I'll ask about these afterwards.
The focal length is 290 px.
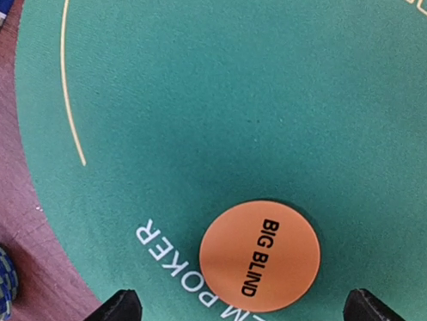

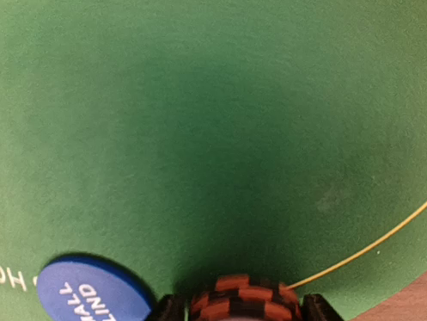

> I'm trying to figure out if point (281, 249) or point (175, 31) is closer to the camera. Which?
point (175, 31)
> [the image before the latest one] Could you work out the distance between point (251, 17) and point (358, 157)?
7.3 cm
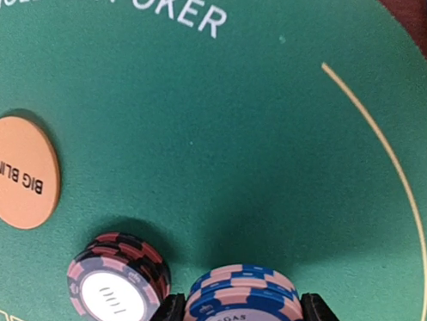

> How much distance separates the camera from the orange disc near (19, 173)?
10.8 cm
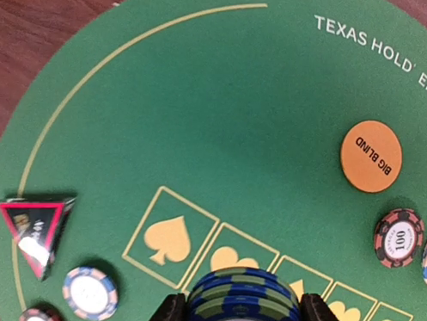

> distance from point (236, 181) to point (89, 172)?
9.8 cm
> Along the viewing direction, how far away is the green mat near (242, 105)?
18.4 cm
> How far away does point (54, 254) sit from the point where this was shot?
18.0 cm
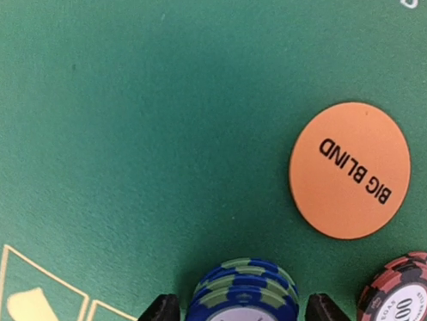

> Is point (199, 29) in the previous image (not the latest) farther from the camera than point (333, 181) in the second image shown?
yes
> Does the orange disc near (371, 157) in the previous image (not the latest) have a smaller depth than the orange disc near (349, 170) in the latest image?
no
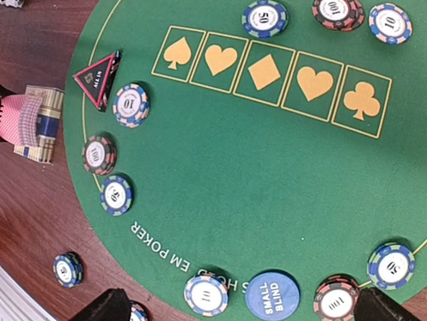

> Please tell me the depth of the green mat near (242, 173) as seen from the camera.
25.2 cm
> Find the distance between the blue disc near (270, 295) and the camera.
23.4 cm
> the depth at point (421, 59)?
20.5 cm
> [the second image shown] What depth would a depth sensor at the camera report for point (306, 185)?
8.3 cm
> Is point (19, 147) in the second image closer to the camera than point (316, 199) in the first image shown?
yes
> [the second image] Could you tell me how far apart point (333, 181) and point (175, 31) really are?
6.2 cm
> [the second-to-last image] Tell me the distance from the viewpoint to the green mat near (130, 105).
9.6 cm
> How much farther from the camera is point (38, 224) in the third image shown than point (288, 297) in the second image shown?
2.7 cm
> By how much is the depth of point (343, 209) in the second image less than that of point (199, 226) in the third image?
2.1 cm
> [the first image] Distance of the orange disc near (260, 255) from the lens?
11.1 cm
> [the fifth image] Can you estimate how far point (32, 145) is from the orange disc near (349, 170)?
11.7 cm
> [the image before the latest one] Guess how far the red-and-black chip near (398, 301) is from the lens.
8.7 cm
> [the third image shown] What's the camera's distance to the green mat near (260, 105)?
9.9 cm
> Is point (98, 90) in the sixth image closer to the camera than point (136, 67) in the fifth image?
no
